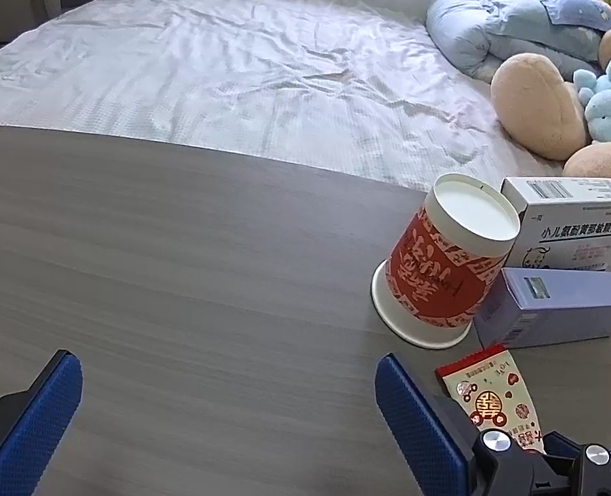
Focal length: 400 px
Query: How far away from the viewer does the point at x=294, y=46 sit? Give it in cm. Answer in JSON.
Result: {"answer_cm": 83}
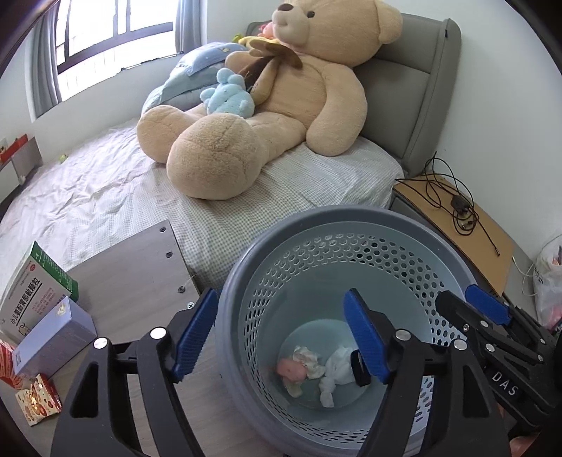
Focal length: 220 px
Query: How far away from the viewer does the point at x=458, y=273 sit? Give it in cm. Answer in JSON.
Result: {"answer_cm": 18}
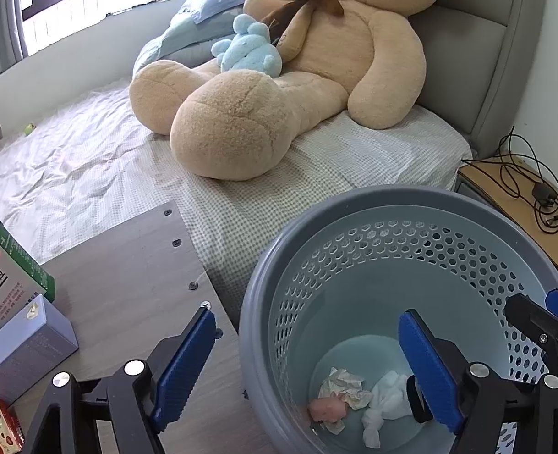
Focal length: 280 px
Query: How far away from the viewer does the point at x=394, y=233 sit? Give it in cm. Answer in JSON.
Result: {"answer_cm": 27}
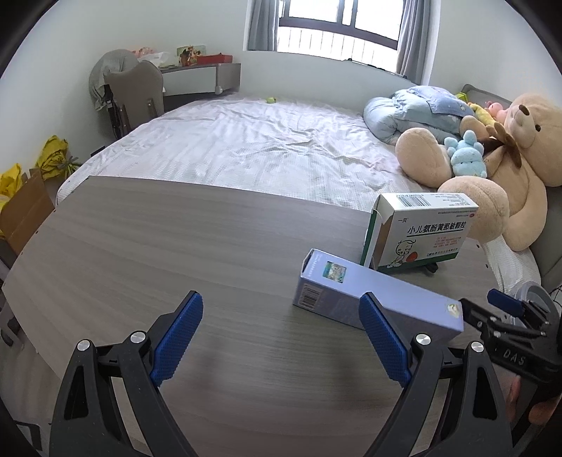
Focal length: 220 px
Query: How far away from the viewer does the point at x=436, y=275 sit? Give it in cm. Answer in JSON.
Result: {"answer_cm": 21}
